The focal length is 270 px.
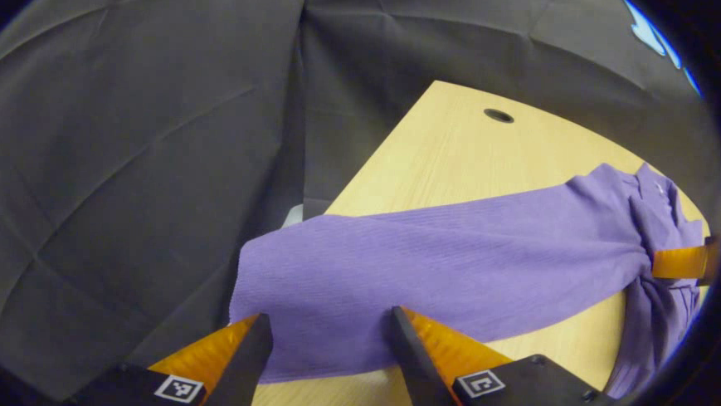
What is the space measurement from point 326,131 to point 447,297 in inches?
34.64

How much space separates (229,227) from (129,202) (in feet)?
1.22

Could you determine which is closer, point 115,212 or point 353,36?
point 115,212

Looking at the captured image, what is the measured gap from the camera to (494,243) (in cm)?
20.1

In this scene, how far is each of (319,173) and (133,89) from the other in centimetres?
82.6

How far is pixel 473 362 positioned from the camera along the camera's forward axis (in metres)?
0.09

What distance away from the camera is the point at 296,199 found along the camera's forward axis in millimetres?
1108

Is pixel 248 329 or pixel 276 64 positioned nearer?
pixel 248 329

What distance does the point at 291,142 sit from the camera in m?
0.91

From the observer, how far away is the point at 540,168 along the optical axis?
0.32 metres

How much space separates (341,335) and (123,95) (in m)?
0.55

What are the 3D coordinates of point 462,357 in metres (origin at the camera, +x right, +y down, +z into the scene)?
(0.047, 0.075, 0.092)

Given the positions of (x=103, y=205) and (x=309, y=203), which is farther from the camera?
(x=309, y=203)

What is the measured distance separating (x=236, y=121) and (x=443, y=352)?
2.367 ft

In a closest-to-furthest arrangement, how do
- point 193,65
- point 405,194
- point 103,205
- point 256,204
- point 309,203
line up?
point 405,194 → point 103,205 → point 193,65 → point 256,204 → point 309,203

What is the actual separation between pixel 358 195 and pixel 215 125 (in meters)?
0.51

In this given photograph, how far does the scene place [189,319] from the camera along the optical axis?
2.164 feet

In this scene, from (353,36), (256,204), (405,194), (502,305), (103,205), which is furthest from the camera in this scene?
(256,204)

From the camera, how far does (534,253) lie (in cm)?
19.7

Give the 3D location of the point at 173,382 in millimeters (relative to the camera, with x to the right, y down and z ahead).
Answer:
(-61, 71, 53)

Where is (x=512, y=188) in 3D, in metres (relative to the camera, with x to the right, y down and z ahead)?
(0.183, -0.021, 0.280)

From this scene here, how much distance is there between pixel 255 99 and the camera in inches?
26.02

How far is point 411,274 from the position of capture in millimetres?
185
